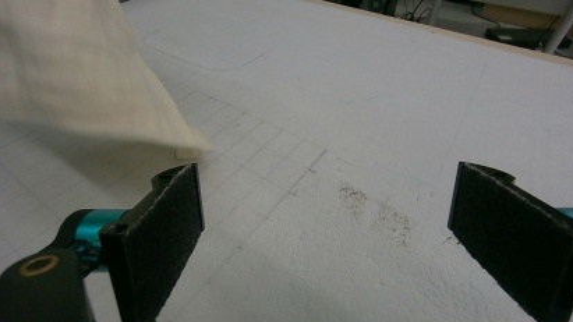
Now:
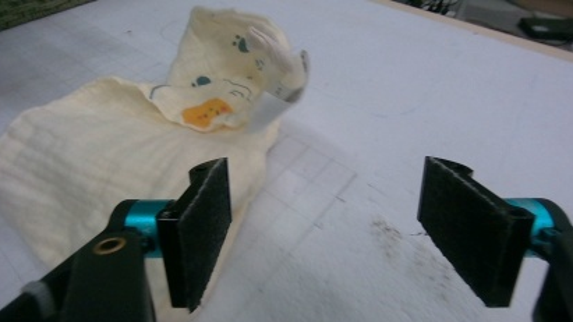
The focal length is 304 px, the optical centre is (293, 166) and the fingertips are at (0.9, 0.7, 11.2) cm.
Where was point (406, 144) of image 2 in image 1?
[370, 124]
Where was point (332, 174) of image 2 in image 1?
[304, 151]
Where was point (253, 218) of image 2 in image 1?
[232, 189]
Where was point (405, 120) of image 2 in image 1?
[369, 105]
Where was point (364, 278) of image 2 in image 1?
[334, 232]
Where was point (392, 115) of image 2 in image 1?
[357, 101]
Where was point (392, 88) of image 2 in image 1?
[357, 79]
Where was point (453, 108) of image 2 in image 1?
[412, 93]
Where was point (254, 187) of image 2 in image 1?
[233, 164]
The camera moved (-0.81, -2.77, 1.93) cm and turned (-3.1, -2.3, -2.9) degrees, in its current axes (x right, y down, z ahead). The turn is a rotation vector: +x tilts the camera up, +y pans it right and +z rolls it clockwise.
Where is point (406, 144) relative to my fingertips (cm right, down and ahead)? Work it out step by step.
In image 1: (370, 124)
Lens distortion: small
Corrected for the turn = (370, 124) rotated by (3.1, 2.3, 2.9) degrees = (386, 111)
Disparity in y = 111 - 144 = -33 px
Pixels from centre = 111 - 166 = -55 px
Depth = (focal length * move down - pixels from centre * move ahead) / disparity = (304 * (-2.77) - (-55) * 1.93) / (-33) = (-842.08 - (-106.15)) / (-33) = -735.93 / (-33) = 22.3 cm
Right of the camera = (x - centre x) * depth / focal length = (406 - 293) * 22.3 / 304 = 8.3 cm
Down from the camera = (y - centre y) * depth / focal length = (144 - 166) * 22.3 / 304 = -1.6 cm
From the fingertips = (right, down, depth) - fingertips = (8.3, -1.6, 22.3) - (0.9, 0.7, 11.2) = (7.4, -2.3, 11.1) cm
Between the fingers? no
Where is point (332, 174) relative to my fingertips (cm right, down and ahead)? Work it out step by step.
In image 1: (304, 151)
Lens distortion: small
Corrected for the turn = (304, 151) rotated by (3.1, 2.3, 2.9) degrees = (317, 135)
Disparity in y = 135 - 174 = -39 px
Pixels from centre = 135 - 166 = -31 px
Depth = (focal length * move down - pixels from centre * move ahead) / disparity = (304 * (-2.77) - (-31) * 1.93) / (-39) = (-842.08 - (-59.83)) / (-39) = -782.25 / (-39) = 20.1 cm
Right of the camera = (x - centre x) * depth / focal length = (332 - 293) * 20.1 / 304 = 2.6 cm
Down from the camera = (y - centre y) * depth / focal length = (174 - 166) * 20.1 / 304 = 0.5 cm
From the fingertips = (right, down, depth) - fingertips = (2.6, 0.5, 20.1) - (0.9, 0.7, 11.2) = (1.7, -0.2, 8.9) cm
Between the fingers? no
